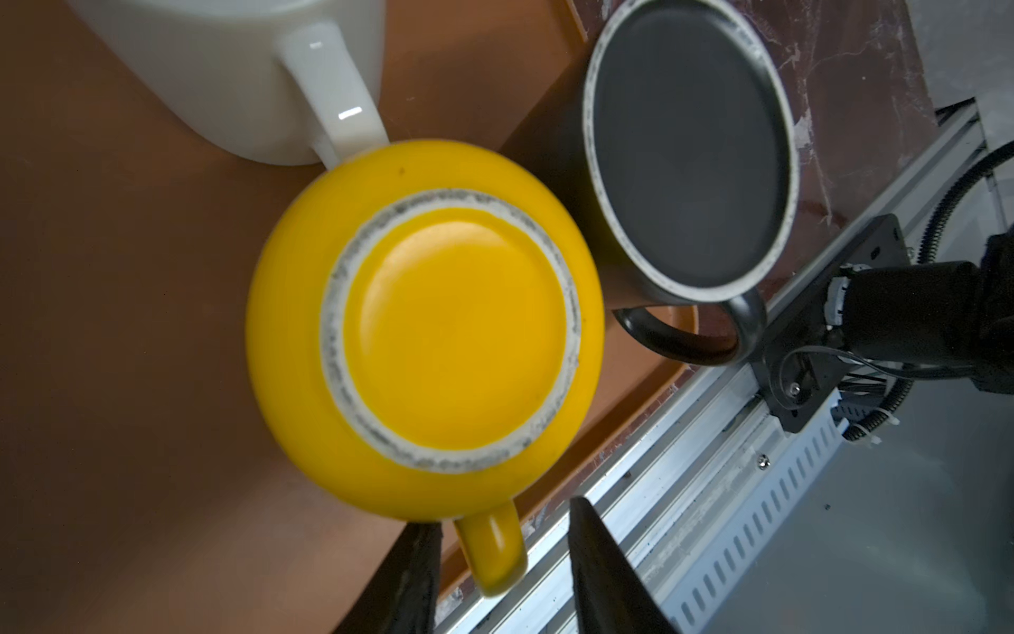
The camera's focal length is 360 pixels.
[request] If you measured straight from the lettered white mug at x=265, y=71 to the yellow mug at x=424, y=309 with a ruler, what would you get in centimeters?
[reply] My estimate is 7.9 centimetres.
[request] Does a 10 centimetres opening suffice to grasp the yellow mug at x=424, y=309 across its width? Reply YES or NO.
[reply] YES
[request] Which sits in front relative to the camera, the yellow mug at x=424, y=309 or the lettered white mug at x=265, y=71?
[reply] The closer one is the yellow mug.
